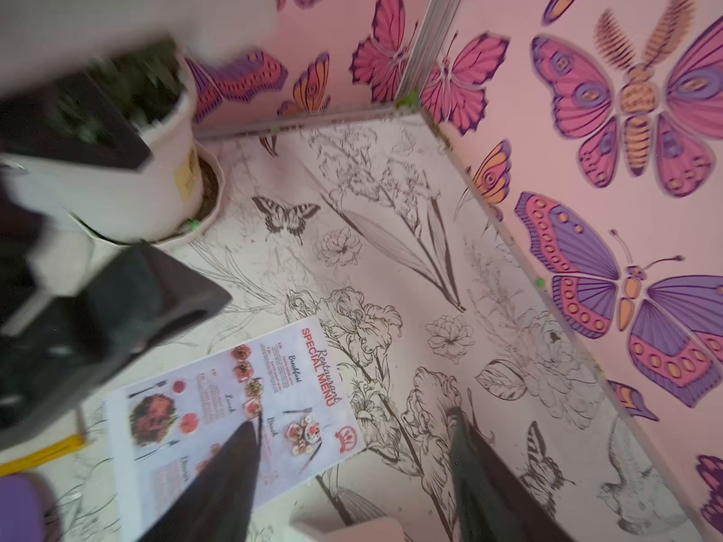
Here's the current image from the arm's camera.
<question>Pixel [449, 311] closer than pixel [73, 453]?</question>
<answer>No.</answer>
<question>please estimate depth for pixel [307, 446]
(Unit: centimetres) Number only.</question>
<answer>29.9</answer>
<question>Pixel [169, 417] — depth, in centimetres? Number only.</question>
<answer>28.0</answer>
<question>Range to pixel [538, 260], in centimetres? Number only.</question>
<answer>48.4</answer>
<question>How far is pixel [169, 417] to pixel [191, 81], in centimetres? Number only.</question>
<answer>29.2</answer>
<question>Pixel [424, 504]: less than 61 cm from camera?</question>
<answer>Yes.</answer>
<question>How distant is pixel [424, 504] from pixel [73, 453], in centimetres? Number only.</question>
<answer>31.8</answer>
